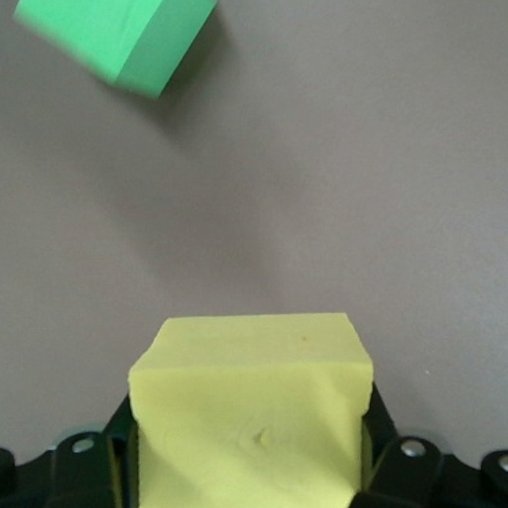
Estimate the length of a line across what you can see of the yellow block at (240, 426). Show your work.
Actual size ≈ 5.4 cm
Edges: (140, 426), (361, 426)
Apparent size = 361 − 140 = 221 px
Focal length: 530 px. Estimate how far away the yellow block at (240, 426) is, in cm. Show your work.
Depth = focal length × actual size ÷ apparent size = 530 × 5.4 ÷ 221 = 13.0 cm
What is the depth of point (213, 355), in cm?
13.3
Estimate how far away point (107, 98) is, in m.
0.31
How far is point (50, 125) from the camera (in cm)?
31.4
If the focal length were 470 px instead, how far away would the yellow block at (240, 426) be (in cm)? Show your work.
Depth = focal length × actual size ÷ apparent size = 470 × 5.4 ÷ 221 = 11.5 cm
